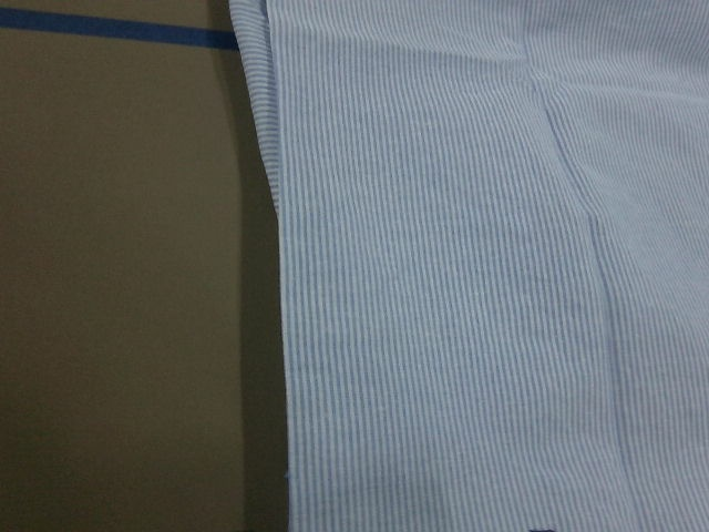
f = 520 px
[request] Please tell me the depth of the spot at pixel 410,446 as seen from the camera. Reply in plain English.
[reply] The depth is 17 cm.
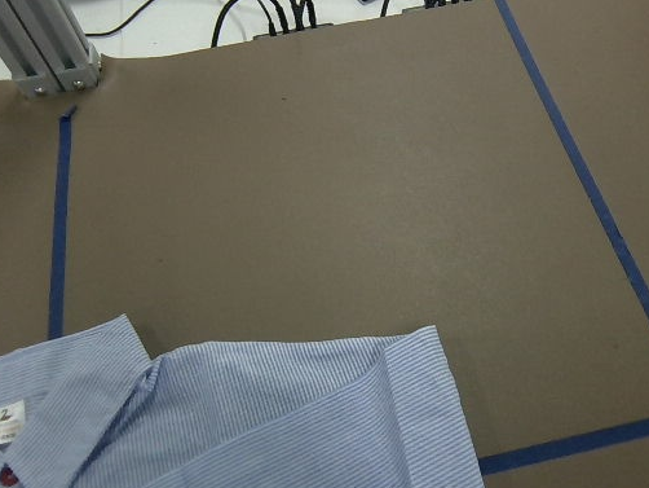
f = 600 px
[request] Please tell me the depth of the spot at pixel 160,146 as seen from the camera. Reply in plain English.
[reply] The depth is 50 cm.
